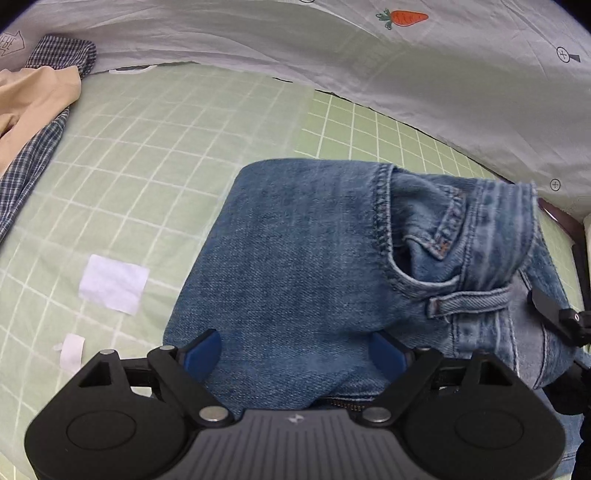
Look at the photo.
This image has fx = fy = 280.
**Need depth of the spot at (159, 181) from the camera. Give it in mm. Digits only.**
228

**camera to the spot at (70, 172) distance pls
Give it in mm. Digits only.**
210

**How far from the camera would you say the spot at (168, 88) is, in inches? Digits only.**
11.7

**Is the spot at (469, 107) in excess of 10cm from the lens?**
yes

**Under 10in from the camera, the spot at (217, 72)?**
no

